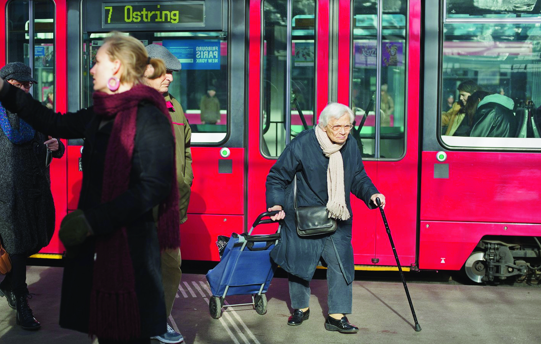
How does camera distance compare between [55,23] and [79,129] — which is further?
[55,23]

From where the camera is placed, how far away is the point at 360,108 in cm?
563

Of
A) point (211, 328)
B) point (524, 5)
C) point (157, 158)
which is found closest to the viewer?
point (157, 158)

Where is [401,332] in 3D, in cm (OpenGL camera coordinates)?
(96, -118, -446)

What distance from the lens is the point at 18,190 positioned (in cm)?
432

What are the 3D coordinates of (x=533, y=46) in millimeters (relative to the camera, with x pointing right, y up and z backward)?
(2351, 1123, -5434)

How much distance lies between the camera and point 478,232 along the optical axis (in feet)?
17.9

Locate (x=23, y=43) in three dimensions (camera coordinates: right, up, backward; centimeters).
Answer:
(-244, 127, -600)

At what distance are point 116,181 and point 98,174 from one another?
12cm

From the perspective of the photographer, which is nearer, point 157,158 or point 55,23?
point 157,158

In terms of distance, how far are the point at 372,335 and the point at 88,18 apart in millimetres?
3932

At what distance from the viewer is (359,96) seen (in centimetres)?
562

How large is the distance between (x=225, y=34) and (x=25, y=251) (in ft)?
8.63

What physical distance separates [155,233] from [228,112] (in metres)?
3.25

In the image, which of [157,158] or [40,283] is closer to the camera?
[157,158]

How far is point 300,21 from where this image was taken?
5610 millimetres

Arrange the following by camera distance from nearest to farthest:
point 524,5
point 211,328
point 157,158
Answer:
point 157,158
point 211,328
point 524,5

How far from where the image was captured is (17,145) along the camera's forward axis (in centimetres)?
432

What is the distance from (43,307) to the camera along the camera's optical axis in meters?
4.91

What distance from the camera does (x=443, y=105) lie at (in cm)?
552

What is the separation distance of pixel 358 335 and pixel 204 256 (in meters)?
1.89

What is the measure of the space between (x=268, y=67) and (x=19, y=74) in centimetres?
224

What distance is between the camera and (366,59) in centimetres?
558
